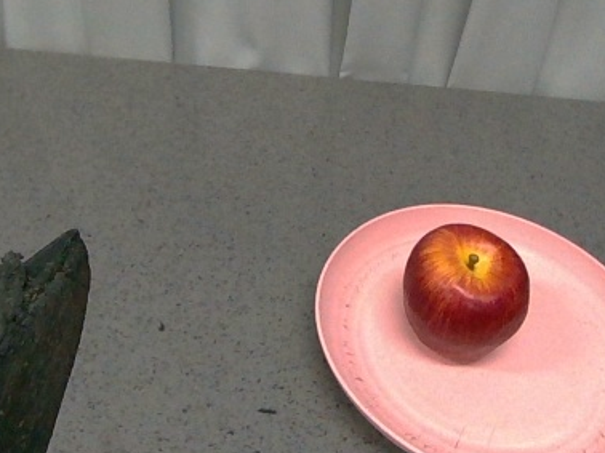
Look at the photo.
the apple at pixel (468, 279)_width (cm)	7.6
